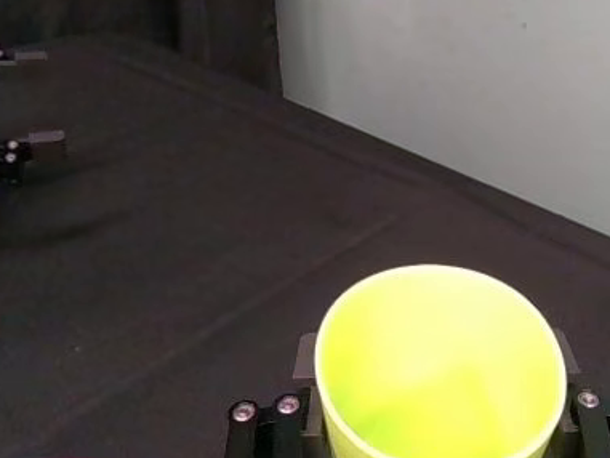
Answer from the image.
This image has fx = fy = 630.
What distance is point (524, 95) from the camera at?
0.726 metres

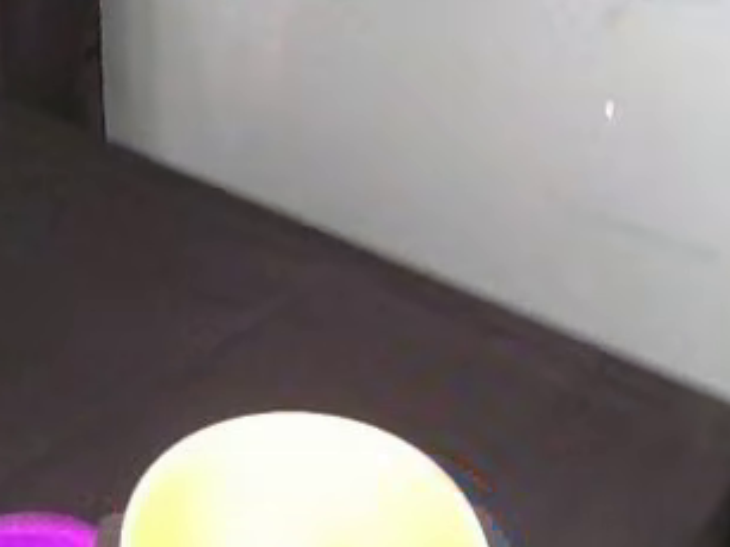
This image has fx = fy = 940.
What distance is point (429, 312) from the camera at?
0.547 metres

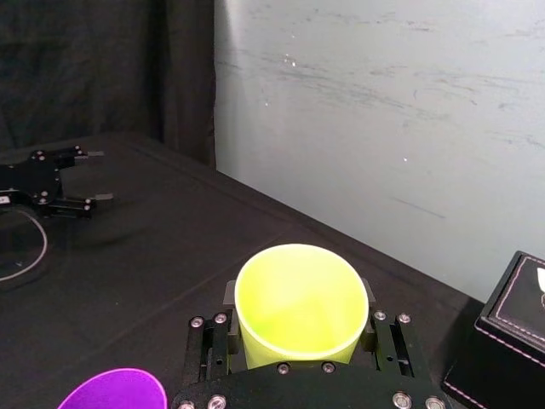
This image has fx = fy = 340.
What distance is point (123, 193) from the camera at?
0.577 metres

